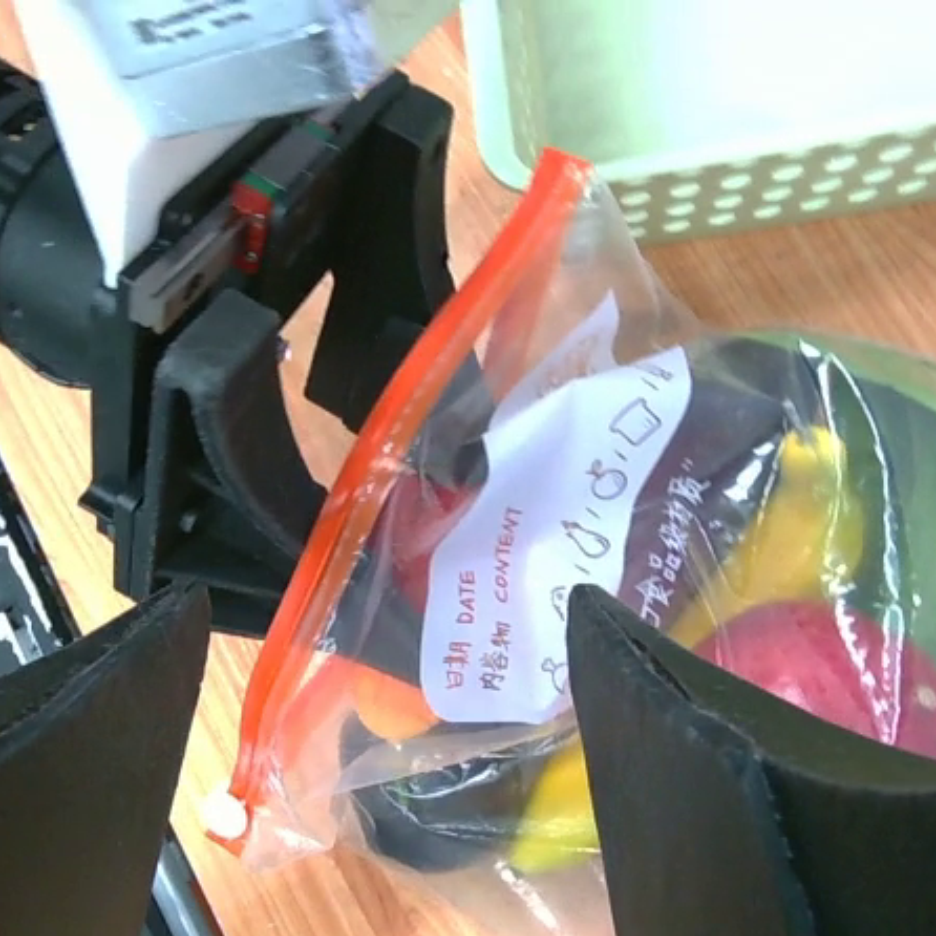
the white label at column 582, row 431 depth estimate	19.7 centimeters
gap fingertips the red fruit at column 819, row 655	11.8 centimeters
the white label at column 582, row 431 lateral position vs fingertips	right by 4.6 centimeters
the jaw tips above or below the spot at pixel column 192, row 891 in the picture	above
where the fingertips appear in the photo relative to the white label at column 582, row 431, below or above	below
